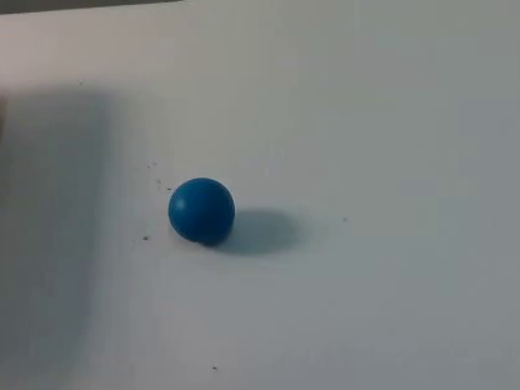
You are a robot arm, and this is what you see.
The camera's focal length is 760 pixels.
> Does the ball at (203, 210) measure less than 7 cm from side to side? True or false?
true
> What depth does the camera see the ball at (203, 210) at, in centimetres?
approximately 45.7 cm
